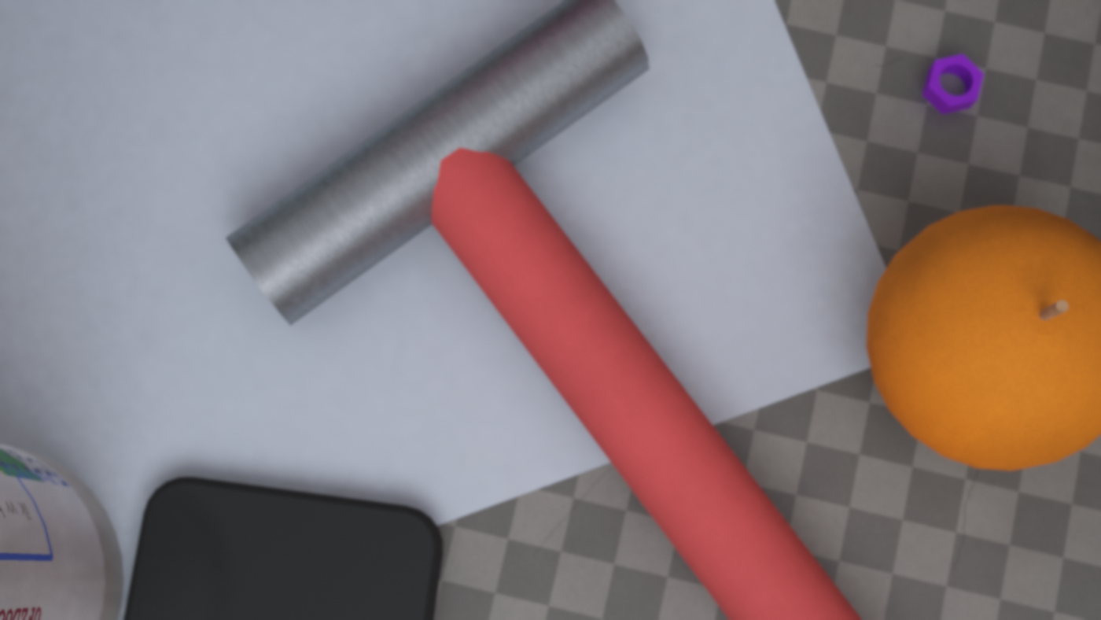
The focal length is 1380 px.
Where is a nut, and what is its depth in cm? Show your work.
Pixel: (959, 70)
Edge pixels: (933, 105), (972, 63)
Apparent size = √((972 − 933)² + (105 − 63)²) = 57 px
True size ≈ 1.5 cm
Distance = focal length × true size / apparent size = 1380 × 1.5 / 57 = 36.3 cm
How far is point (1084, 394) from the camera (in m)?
0.294
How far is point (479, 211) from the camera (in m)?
0.328
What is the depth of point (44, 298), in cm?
34.9
